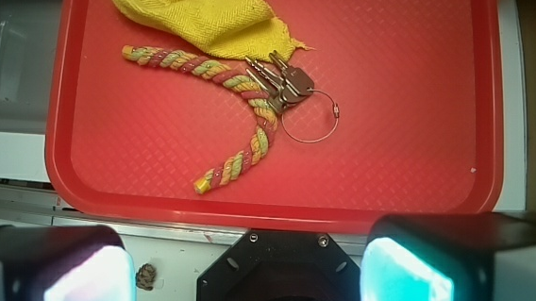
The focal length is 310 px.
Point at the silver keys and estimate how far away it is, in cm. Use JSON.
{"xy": [287, 82], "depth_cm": 27.4}
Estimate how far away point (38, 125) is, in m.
0.300
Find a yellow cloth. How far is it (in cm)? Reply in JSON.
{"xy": [203, 8], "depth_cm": 26.1}
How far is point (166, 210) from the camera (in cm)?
26.9
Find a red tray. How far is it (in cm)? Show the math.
Location: (404, 43)
Opposite edges: (57, 55), (500, 79)
Size in pixels = sqrt((500 - 57)**2 + (79 - 55)**2) = 444 px
Physical size ~ 40.6 cm
Distance = focal length * physical size / size in pixels = 310 * 40.6 / 444 = 28.3 cm
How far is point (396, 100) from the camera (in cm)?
27.9
